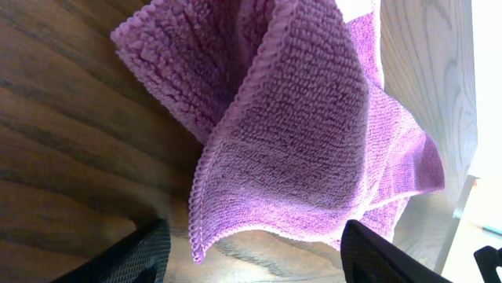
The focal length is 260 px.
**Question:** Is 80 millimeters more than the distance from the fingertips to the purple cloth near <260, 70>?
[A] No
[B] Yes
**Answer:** B

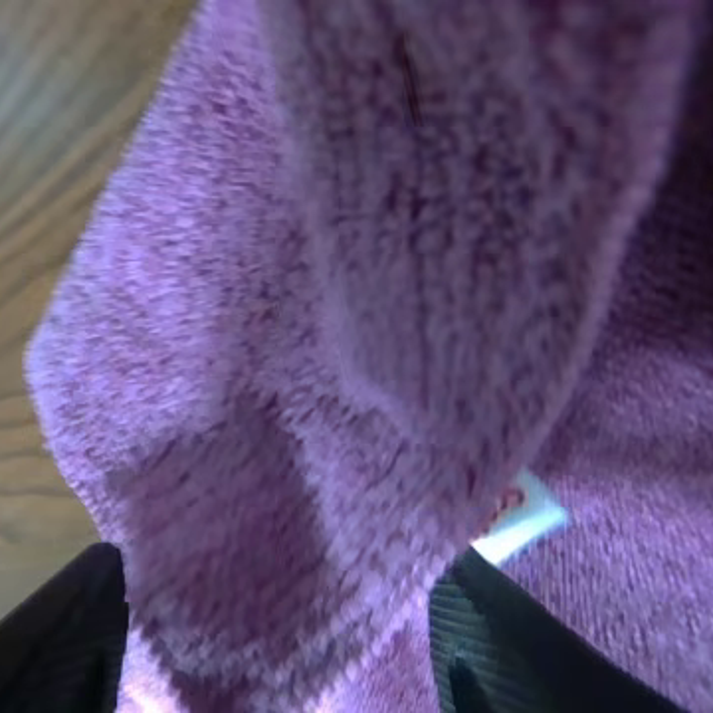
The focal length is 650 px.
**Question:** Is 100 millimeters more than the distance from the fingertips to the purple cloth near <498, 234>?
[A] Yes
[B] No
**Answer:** A

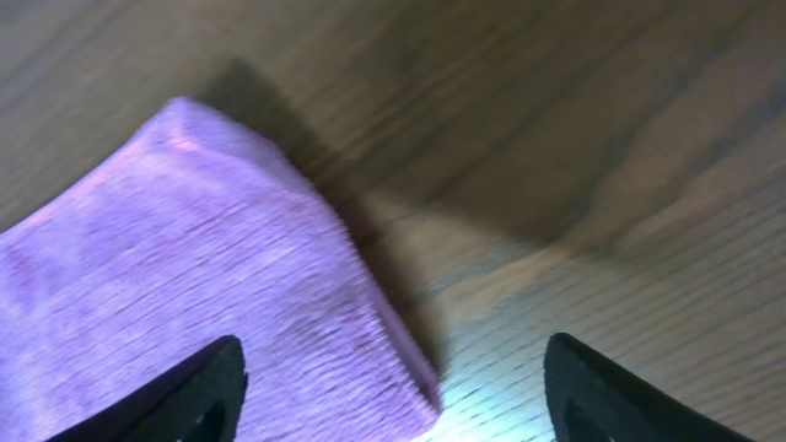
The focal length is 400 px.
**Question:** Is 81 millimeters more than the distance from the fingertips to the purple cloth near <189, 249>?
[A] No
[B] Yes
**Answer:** A

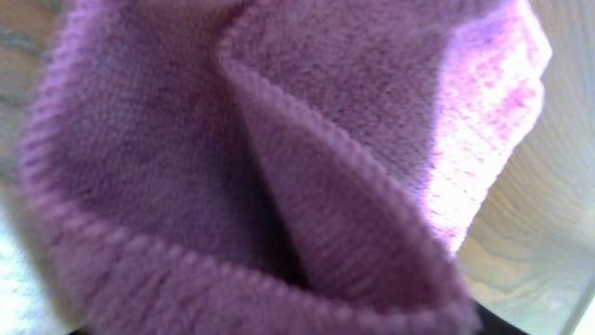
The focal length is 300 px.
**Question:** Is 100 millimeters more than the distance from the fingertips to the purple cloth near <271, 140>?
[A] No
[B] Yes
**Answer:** B

